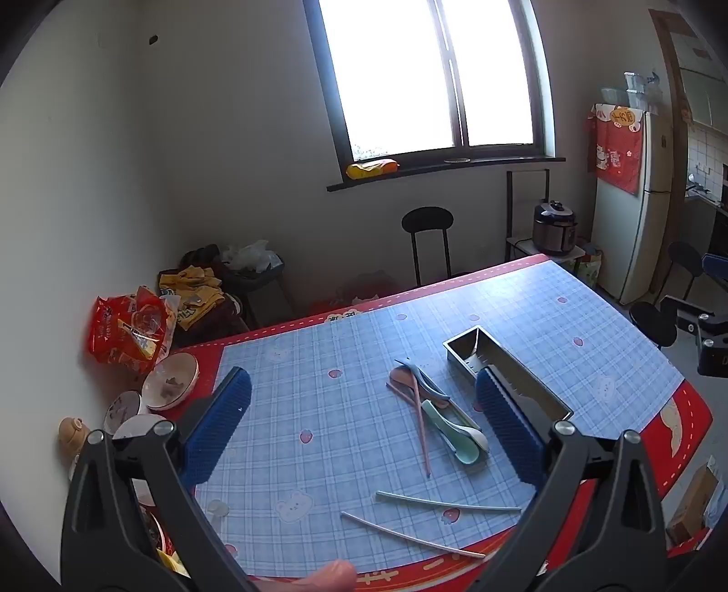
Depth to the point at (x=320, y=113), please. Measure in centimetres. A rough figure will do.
Looks like 111cm.
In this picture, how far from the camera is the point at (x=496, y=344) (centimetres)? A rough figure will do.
The point at (x=496, y=344) sits about 52cm away.
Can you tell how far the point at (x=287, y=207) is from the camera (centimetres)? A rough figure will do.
129cm, roughly.
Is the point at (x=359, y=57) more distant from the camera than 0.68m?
yes
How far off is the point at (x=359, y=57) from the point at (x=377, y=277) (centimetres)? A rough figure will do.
121cm or so.
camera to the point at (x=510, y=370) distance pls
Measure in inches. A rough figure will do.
19in, roughly.
